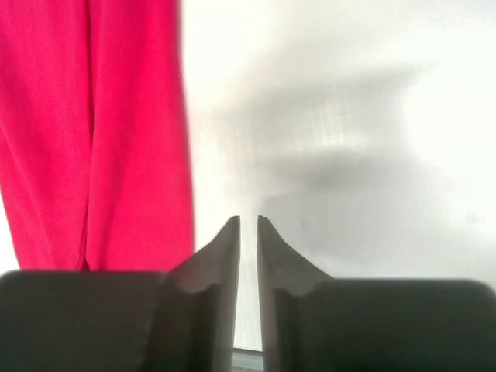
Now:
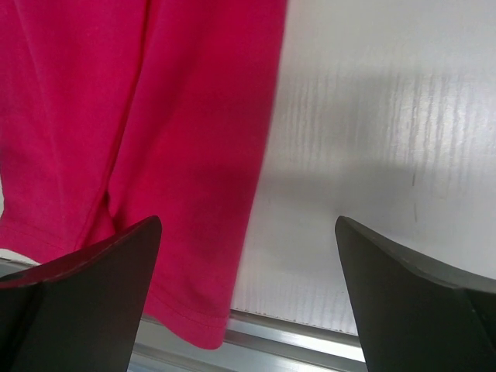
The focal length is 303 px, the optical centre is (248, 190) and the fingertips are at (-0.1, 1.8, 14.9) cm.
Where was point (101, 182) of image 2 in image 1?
[79, 256]
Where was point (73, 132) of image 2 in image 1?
[55, 220]
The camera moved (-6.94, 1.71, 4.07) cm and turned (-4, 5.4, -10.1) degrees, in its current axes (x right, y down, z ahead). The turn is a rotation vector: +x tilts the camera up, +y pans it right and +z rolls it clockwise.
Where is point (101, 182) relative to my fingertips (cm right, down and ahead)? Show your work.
Same point in image 1: (79, 256)
Lens distortion: small
Without the rotation = (79, 256) rotated by (4, -5.4, 10.1) degrees = (34, 203)
Shift in x = 34 - 101 = -67 px
Pixels from centre = 34 - 248 = -214 px
Depth = (focal length * move right - pixels from centre * move ahead) / shift = (303 * (-6.94) - (-214) * 4.07) / (-67) = (-2102.82 - (-870.98)) / (-67) = -1231.84 / (-67) = 18.4 cm
Right of the camera = (x - centre x) * depth / focal length = (101 - 248) * 18.4 / 303 = -8.9 cm
Down from the camera = (y - centre y) * depth / focal length = (182 - 190) * 18.4 / 303 = -0.5 cm
Offset = (right, down, depth) - fingertips = (-8.9, -0.5, 18.4) - (-0.1, 1.8, 14.9) = (-8.8, -2.3, 3.5) cm
Between the fingers? no
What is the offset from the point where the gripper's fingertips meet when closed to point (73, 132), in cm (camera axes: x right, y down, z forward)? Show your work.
Same point in image 1: (55, 220)
Lens distortion: small
Without the rotation = (55, 220) rotated by (4, -5.4, 10.1) degrees = (12, 161)
Shift in x = 12 - 73 = -61 px
Pixels from centre = 12 - 248 = -236 px
Depth = (focal length * move right - pixels from centre * move ahead) / shift = (303 * (-6.94) - (-236) * 4.07) / (-61) = (-2102.82 - (-960.52)) / (-61) = -1142.3 / (-61) = 18.7 cm
Right of the camera ~ -11.0 cm
Down from the camera ~ -3.6 cm
Offset = (right, down, depth) - fingertips = (-11.0, -3.6, 18.7) - (-0.1, 1.8, 14.9) = (-10.9, -5.4, 3.8) cm
Between the fingers? no
